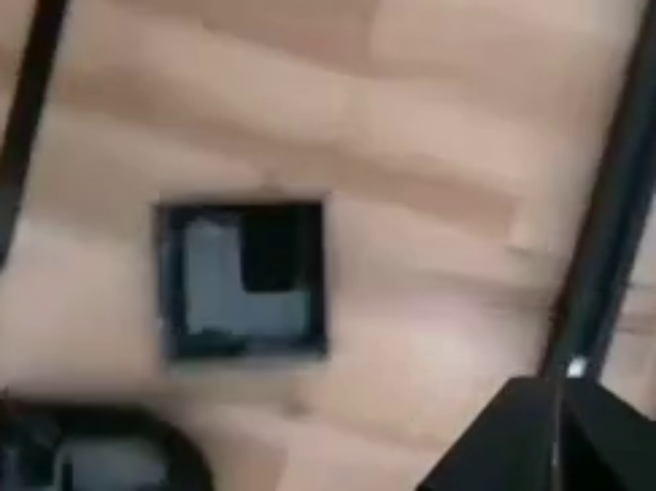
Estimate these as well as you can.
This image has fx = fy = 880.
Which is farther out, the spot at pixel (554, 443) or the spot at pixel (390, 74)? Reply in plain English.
My answer is the spot at pixel (390, 74).
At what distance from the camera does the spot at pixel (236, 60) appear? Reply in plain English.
It's about 33.7 cm away.
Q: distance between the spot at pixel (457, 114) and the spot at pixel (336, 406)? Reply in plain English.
Just about 12.4 cm.
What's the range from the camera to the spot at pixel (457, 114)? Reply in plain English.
33.7 cm from the camera.
